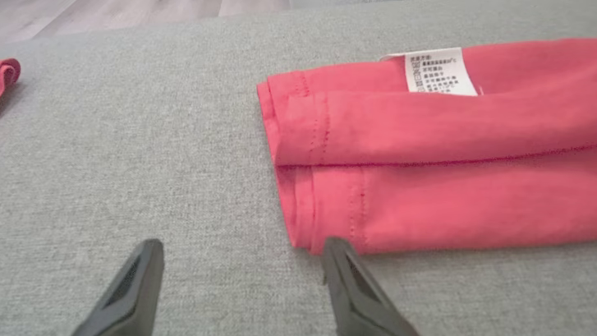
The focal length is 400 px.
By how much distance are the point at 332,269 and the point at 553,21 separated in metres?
0.28

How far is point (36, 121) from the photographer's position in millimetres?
214

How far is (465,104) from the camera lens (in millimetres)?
166

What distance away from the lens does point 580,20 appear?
0.971 feet

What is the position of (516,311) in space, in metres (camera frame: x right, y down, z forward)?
(0.065, 0.043, 0.125)

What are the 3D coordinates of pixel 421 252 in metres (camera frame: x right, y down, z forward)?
(0.041, 0.029, 0.140)

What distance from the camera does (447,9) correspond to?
1.075 ft

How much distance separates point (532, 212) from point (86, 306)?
0.15m

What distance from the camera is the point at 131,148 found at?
18.8cm

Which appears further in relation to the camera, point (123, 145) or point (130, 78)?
point (130, 78)

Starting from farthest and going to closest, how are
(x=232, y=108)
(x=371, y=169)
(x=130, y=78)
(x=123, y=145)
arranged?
(x=130, y=78), (x=232, y=108), (x=123, y=145), (x=371, y=169)

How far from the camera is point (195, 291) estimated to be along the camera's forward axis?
12.7 cm

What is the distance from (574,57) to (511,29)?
0.09 metres

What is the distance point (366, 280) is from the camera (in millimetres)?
90

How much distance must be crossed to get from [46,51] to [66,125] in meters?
0.15

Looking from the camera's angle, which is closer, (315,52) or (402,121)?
(402,121)

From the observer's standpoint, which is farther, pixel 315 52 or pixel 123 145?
pixel 315 52

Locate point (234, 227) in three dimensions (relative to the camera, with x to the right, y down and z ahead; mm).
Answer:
(-24, 22, 148)

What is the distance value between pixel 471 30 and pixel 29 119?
0.908 ft

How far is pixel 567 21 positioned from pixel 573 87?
0.15m

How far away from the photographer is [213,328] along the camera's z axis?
118 mm

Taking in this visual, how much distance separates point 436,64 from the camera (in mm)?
192

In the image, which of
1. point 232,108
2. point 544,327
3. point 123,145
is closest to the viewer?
point 544,327
